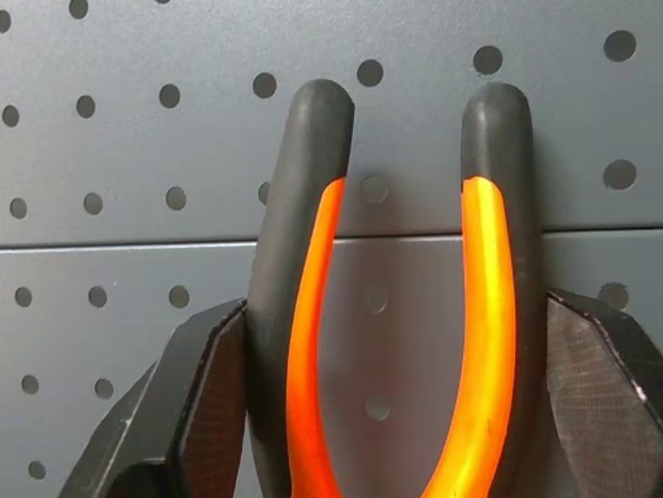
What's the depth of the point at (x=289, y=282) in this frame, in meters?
0.088 meters
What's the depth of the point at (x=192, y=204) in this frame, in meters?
0.132 meters
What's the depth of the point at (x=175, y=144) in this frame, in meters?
0.133 meters
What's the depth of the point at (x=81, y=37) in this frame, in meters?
0.140 meters
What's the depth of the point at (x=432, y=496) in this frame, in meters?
0.082 meters
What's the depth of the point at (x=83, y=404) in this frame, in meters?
0.141 meters
